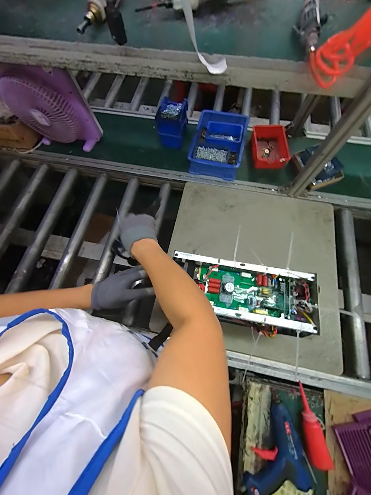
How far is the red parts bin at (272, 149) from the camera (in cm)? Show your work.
Endpoints: (270, 124), (270, 169)
Actual size ≈ 19.7 cm
Size in pixels = 169 - 124 = 45 px
Focal length ≈ 190 px
Distance = focal length × actual size / size in pixels = 190 × 19.7 / 45 = 83.2 cm
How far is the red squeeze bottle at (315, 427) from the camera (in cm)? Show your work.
Endpoints: (299, 381), (327, 471)
Actual size ≈ 24.0 cm
Size in pixels = √((327 - 299)² + (471 - 381)²) = 94 px
Distance = focal length × actual size / size in pixels = 190 × 24.0 / 94 = 48.5 cm
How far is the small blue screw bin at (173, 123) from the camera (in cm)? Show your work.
Endpoints: (173, 101), (168, 148)
Actual size ≈ 20.7 cm
Size in pixels = √((173 - 168)² + (148 - 101)²) = 47 px
Distance = focal length × actual size / size in pixels = 190 × 20.7 / 47 = 83.7 cm
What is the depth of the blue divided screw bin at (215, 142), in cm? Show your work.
Endpoints: (221, 111), (209, 176)
Actual size ≈ 28.5 cm
Size in pixels = √((221 - 209)² + (176 - 111)²) = 66 px
Distance = focal length × actual size / size in pixels = 190 × 28.5 / 66 = 82.0 cm
